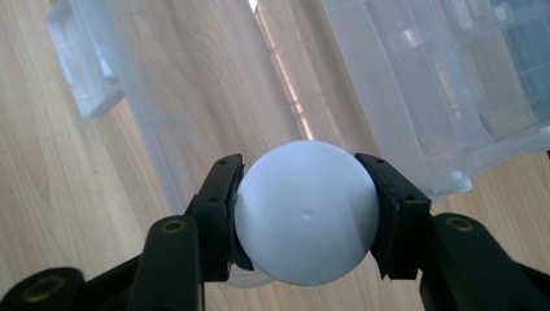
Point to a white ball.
(305, 213)
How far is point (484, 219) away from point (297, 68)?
252 mm
